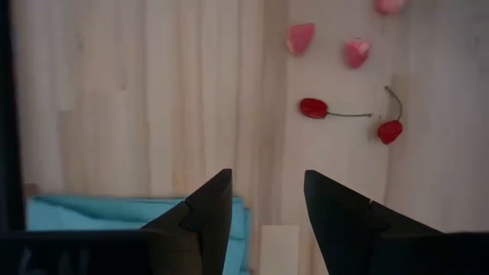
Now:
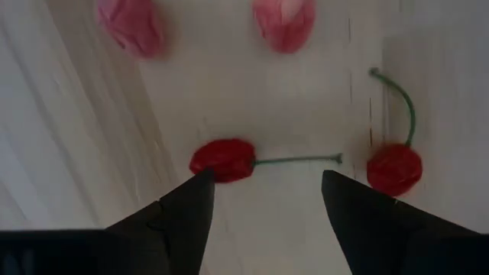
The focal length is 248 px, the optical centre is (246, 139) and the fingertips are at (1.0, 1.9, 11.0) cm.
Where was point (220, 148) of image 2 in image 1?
[313, 101]
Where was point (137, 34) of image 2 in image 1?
[298, 46]
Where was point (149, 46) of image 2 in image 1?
[298, 53]
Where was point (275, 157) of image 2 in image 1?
[336, 112]
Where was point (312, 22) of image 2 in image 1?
[367, 57]
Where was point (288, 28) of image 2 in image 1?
[360, 57]
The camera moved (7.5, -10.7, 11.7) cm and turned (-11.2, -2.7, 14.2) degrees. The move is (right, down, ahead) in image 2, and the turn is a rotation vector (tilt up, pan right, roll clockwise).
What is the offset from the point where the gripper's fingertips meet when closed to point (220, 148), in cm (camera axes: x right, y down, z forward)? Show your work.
In image 1: (313, 101)
Lens distortion: small
Corrected for the turn = (313, 101) rotated by (11.2, 2.7, -14.2) degrees = (311, 30)
Disparity in y = 30 - 148 = -118 px
Pixels from centre = 30 - 139 = -109 px
Depth = (focal length × move down - pixels from centre × move ahead) / disparity = (248 × (-10.7) - (-109) × 11.7) / (-118) = (-2653.6 - (-1275.3)) / (-118) = -1378.3 / (-118) = 11.7 cm
Right of the camera = (x - centre x) × depth / focal length = (220 - 246) × 11.7 / 248 = -1.2 cm
Down from the camera = (y - centre y) × depth / focal length = (148 - 139) × 11.7 / 248 = 0.4 cm
From the fingertips = (right, down, depth) - fingertips = (-1.2, 0.4, 11.7) - (1.0, 1.9, 11.0) = (-2.2, -1.5, 0.7) cm
If I closed now, would that point be between the fingertips? maybe
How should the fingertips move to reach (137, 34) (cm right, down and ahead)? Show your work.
In image 1: (298, 46)
Lens distortion: small
Corrected for the turn = (298, 46) rotated by (11.2, 2.7, -14.2) degrees = (283, -28)
Disparity in x = 283 - 137 = 146 px
Pixels from centre = 283 - 246 = 37 px
Depth = (focal length × move right - pixels from centre × move ahead) / disparity = (248 × 7.5 - 37 × 11.7) / 146 = (1860 - 432.9) / 146 = 1427.1 / 146 = 9.8 cm
Right of the camera = (x - centre x) × depth / focal length = (137 - 246) × 9.8 / 248 = -4.3 cm
Down from the camera = (y - centre y) × depth / focal length = (34 - 139) × 9.8 / 248 = -4.1 cm
From the fingertips = (right, down, depth) - fingertips = (-4.3, -4.1, 9.8) - (1.0, 1.9, 11.0) = (-5.3, -6.0, -1.2) cm
If I closed now, would that point be between the fingertips? no
